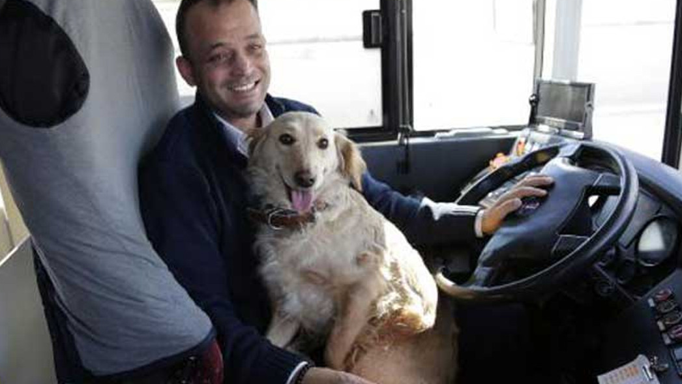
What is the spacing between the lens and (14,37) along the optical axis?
3.16 ft

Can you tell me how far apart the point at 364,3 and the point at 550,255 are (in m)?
1.95

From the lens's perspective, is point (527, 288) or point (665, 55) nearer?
point (527, 288)

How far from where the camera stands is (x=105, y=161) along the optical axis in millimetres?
1097

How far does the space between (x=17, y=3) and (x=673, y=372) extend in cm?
138

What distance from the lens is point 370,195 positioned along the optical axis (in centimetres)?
187

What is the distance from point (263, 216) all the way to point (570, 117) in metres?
1.66

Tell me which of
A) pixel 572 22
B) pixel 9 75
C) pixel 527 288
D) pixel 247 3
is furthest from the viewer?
pixel 572 22

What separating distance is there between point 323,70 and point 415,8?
609mm

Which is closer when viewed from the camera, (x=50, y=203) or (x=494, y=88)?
(x=50, y=203)

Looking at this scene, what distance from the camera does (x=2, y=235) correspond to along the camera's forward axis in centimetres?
283

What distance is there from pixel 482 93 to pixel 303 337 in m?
2.25

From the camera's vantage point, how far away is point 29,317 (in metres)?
1.63

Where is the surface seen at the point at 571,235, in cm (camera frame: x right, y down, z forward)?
(53, 10, 134)

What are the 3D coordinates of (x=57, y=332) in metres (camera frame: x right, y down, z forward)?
(-0.62, 0.31, 1.25)

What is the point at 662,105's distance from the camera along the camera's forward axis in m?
2.47

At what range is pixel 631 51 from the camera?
2.80m

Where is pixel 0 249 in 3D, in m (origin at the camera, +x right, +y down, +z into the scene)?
(-1.69, 0.28, 2.82)

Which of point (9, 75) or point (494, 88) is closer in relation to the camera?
point (9, 75)

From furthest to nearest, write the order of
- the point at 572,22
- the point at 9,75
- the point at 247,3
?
the point at 572,22
the point at 247,3
the point at 9,75

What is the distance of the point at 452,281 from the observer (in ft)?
5.04

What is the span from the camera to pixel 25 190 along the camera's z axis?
104 cm

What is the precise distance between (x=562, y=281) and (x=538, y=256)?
0.39 ft
